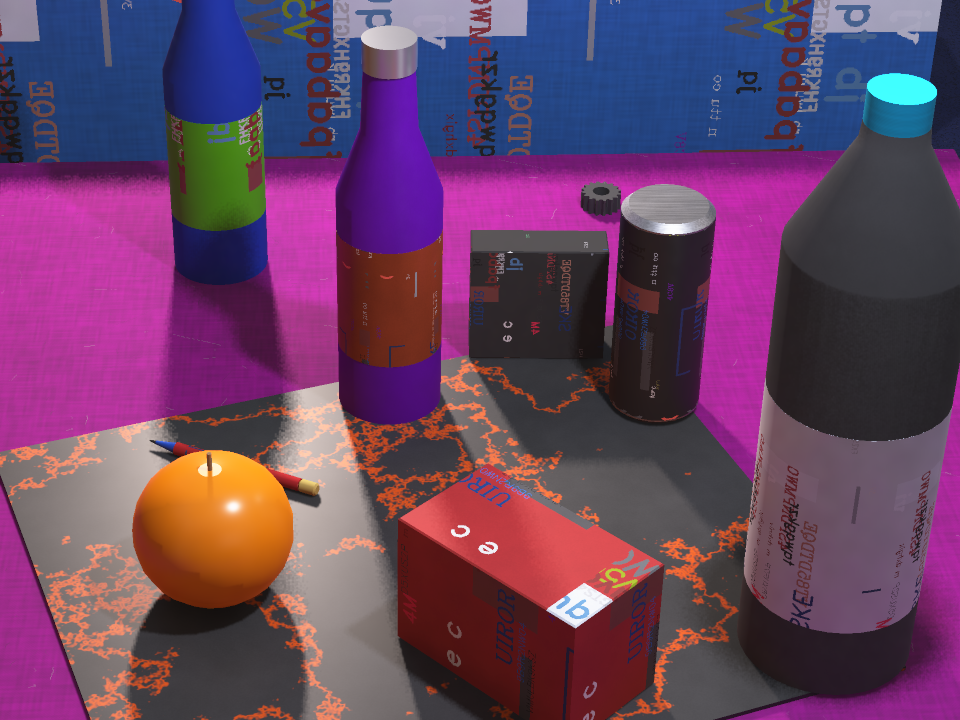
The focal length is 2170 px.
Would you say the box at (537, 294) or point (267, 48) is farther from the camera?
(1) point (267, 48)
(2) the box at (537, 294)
1
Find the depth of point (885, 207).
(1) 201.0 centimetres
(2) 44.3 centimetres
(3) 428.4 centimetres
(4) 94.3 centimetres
4
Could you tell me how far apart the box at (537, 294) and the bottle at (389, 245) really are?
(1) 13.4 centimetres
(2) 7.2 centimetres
1
